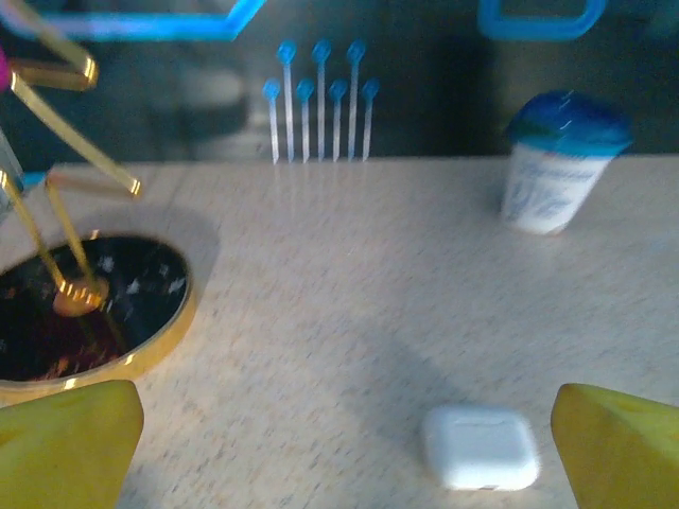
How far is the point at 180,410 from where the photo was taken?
0.832ft

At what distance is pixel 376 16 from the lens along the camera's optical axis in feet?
1.39

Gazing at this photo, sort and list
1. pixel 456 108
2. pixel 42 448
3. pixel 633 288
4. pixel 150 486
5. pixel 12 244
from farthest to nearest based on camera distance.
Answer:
pixel 456 108
pixel 12 244
pixel 633 288
pixel 150 486
pixel 42 448

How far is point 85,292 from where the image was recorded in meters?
0.30

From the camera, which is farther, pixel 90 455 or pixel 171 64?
pixel 171 64

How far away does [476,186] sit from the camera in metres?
0.48

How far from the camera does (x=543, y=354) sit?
29.4 centimetres

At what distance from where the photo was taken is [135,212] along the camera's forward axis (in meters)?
0.42

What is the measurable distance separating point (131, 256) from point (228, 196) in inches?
5.41

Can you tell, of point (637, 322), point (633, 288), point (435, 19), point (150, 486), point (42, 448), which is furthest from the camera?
point (435, 19)

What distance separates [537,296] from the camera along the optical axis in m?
0.34

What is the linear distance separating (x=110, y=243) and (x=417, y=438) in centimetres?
28.4

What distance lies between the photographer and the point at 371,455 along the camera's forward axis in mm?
236

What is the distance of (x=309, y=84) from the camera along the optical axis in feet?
1.51

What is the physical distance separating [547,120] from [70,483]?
39.3 cm

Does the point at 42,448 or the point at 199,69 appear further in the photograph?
the point at 199,69

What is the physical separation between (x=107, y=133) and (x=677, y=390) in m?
0.58

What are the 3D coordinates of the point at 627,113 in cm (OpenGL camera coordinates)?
(36.3, 17.7, -51.5)

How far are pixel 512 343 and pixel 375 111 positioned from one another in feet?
1.01

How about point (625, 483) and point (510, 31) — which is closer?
point (625, 483)

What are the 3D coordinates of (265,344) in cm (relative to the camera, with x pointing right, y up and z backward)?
(-5.3, -6.4, -29.5)

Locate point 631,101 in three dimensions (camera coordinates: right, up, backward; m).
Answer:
(0.361, 0.189, -0.505)

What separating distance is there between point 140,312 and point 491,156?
450 mm
